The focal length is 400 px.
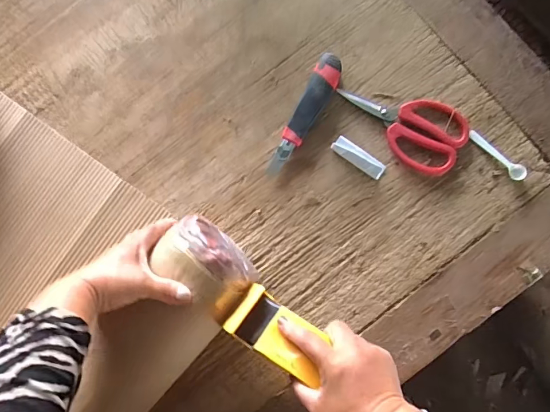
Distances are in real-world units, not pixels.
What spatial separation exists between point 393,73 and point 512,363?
0.966 metres

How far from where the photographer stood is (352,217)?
55.9cm

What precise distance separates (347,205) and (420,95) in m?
0.184

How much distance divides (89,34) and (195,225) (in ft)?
1.192

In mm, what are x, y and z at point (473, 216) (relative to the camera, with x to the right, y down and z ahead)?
(269, 14, 542)

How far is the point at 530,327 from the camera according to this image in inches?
43.19

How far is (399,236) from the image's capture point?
21.85 inches

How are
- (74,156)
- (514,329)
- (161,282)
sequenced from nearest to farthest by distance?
(161,282), (74,156), (514,329)

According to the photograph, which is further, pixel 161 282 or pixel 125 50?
pixel 125 50

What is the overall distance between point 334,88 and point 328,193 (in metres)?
0.147

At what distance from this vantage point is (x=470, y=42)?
55.3 cm

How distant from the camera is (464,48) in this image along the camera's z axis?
554 millimetres

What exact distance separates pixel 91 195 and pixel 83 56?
21.4 centimetres

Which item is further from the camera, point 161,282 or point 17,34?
point 17,34

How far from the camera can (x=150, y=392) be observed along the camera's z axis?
484mm

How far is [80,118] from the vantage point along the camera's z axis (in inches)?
23.72

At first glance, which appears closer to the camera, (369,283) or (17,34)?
(369,283)

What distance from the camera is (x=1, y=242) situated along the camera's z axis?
58.9 cm

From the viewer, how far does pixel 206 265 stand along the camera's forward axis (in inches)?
17.81

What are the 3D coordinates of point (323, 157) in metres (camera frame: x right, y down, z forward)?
(0.069, -0.069, 0.566)

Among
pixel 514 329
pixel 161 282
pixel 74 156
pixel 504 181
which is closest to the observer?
pixel 161 282

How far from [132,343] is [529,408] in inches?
45.67

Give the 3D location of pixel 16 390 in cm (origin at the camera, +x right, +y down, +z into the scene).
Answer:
(-19.0, 13.5, 29.3)
